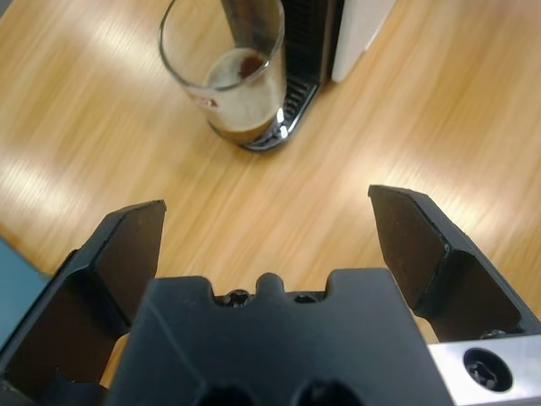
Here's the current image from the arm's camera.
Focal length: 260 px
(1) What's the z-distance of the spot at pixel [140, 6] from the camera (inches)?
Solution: 11.6 inches
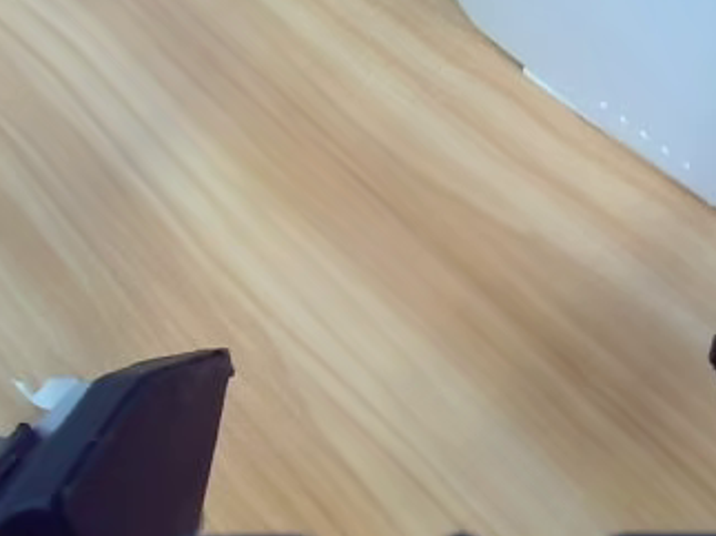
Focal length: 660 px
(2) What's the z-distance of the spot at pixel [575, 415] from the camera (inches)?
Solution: 10.7 inches
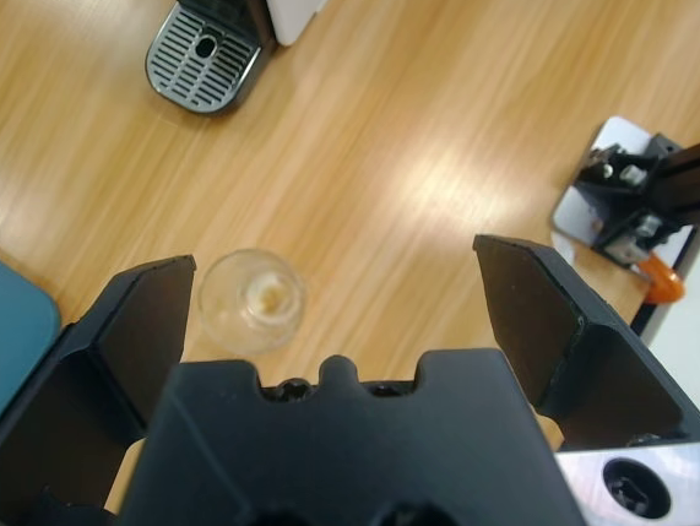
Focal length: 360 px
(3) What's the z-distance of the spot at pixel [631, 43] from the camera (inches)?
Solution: 13.3 inches
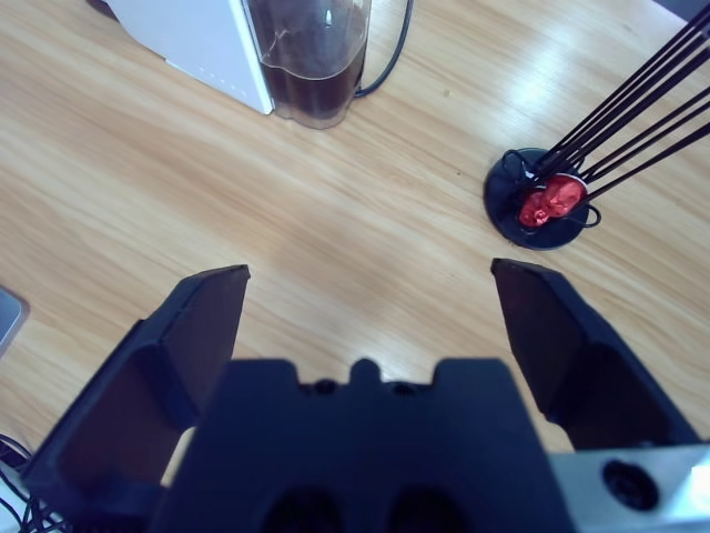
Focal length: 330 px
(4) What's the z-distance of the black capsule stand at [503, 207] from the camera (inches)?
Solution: 13.1 inches
